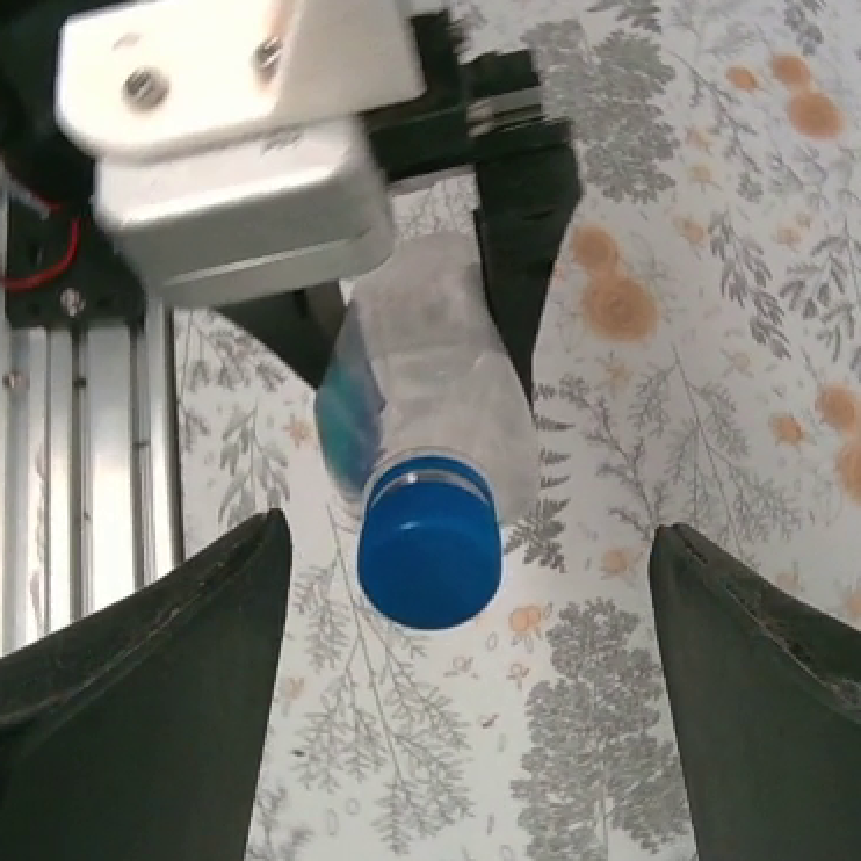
How close are the fingertips to the bottle at <425, 432>, distance-wise?
2.6 inches
How close are the fingertips to the blue cap at <432, 537>, distance-wise?
1.5 inches
